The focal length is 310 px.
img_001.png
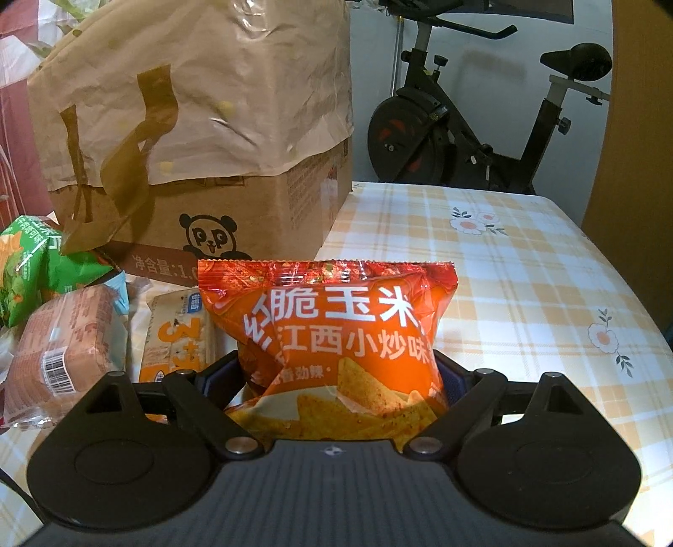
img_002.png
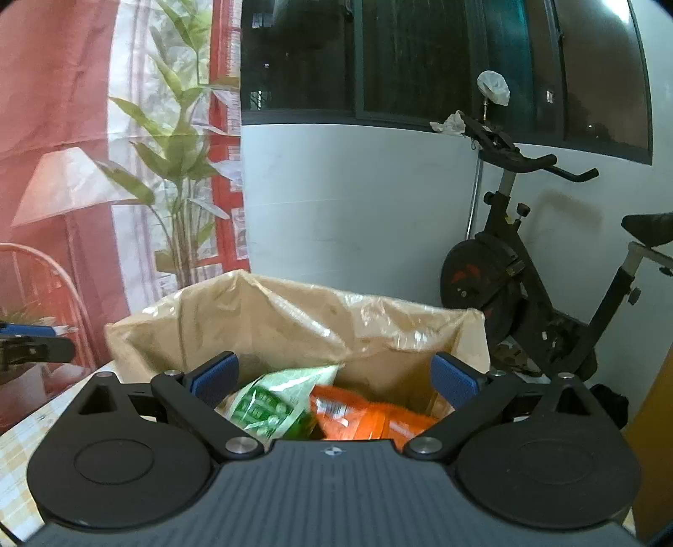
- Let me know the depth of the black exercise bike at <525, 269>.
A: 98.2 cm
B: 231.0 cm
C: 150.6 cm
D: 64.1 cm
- A
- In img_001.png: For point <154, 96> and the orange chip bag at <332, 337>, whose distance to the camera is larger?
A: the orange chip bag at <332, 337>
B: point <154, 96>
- B
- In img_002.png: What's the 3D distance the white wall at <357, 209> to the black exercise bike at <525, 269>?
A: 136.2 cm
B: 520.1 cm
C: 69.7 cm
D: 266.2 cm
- C
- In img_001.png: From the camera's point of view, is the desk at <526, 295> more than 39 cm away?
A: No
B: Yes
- A
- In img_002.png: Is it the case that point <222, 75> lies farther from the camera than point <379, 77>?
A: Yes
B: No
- B
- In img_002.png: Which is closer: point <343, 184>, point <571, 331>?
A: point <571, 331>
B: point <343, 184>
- A
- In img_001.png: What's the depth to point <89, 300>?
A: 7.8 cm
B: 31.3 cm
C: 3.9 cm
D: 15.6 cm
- D
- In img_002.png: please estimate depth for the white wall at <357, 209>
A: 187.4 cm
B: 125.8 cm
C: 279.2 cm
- B
